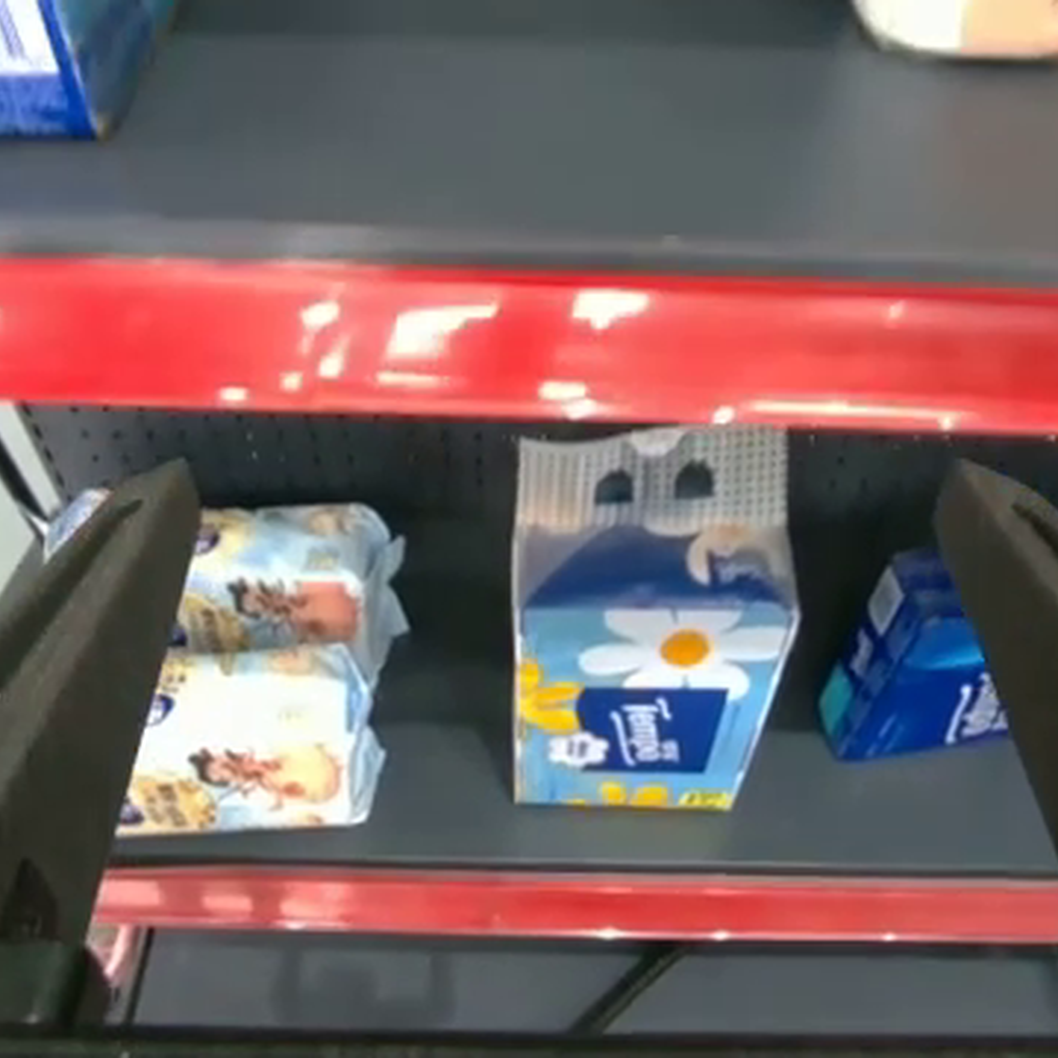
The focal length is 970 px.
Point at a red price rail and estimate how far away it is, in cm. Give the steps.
Pixel: (521, 324)
Endpoints: (488, 416), (493, 275)
Apparent span = sqrt((493 - 488)^2 + (416 - 275)^2) = 141 px
True span: about 3.7 cm
Depth = focal length * true span / apparent span = 970 * 3.7 / 141 = 25.5 cm
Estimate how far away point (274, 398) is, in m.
0.256
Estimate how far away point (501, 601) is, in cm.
70.6
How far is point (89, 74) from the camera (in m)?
0.291
